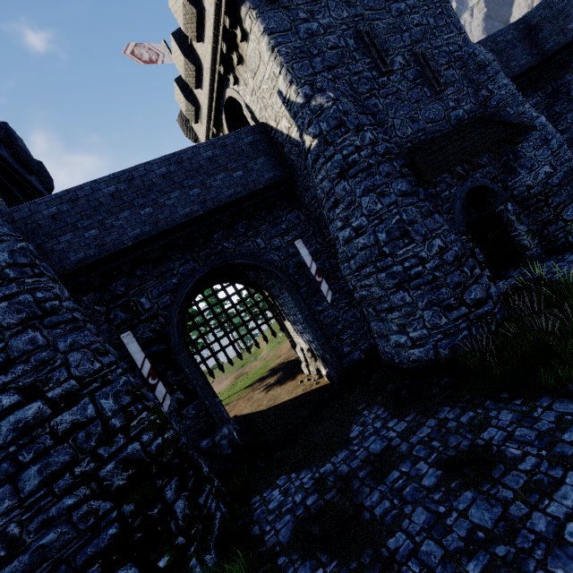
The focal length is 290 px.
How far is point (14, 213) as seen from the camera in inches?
353

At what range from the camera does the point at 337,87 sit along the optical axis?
9758mm

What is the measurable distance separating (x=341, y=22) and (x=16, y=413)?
1512 cm

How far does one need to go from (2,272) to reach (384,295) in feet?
33.9

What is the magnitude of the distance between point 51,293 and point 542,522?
10.4m

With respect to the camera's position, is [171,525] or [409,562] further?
[171,525]

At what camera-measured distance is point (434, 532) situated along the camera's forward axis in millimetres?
4668

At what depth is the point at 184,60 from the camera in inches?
522

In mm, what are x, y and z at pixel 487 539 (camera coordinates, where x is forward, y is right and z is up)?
(4207, 2951, -3714)

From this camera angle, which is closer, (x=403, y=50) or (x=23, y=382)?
(x=23, y=382)

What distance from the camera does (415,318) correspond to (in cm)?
932

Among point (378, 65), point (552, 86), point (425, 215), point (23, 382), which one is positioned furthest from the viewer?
point (552, 86)

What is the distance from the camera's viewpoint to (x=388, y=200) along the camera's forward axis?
9.07m

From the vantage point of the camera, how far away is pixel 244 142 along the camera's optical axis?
11.8m

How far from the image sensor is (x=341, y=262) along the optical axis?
37.2ft

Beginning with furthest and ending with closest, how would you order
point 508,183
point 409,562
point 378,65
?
point 508,183, point 378,65, point 409,562

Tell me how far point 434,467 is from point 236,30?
14.6m

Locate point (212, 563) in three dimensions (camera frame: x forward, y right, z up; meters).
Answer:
(6.31, -1.63, -6.10)

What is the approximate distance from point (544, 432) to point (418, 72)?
42.4 feet

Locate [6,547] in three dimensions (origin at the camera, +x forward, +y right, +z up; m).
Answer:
(5.27, -5.15, -4.80)

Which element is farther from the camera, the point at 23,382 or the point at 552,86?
the point at 552,86

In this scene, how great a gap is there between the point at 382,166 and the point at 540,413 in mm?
7574

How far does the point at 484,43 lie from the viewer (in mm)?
15227
